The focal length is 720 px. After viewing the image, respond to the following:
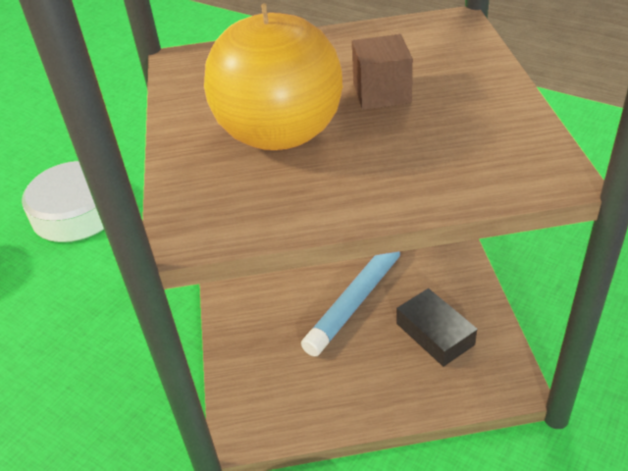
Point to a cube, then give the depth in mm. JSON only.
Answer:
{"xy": [382, 71], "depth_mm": 418}

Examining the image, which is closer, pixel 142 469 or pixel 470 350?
pixel 142 469

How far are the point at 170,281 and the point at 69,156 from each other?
1.540 ft

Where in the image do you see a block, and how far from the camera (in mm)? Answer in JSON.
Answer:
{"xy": [436, 327], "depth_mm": 522}

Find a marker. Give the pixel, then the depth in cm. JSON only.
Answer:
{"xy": [347, 303], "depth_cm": 54.9}

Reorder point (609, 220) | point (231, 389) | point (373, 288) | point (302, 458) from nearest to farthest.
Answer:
point (609, 220) < point (302, 458) < point (231, 389) < point (373, 288)

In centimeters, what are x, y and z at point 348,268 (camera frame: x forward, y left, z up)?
(59.8, -2.9, -2.7)

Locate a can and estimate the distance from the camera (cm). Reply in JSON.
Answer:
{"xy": [62, 205], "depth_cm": 65.0}

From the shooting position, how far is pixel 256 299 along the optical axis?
58.0 centimetres

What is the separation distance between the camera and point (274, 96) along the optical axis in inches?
14.30

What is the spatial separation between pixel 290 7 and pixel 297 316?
7.911ft

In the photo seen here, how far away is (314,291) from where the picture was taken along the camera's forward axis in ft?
1.907

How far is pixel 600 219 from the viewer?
36.4 centimetres

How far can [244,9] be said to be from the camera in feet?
9.173

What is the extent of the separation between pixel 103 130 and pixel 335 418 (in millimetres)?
287

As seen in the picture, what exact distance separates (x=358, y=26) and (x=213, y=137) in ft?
0.515

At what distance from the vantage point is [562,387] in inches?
18.01

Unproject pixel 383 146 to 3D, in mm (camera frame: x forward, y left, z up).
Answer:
(406, -39, 50)

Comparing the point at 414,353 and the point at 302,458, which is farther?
the point at 414,353

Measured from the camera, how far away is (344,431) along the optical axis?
1.595 feet

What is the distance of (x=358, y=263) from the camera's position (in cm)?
60.1
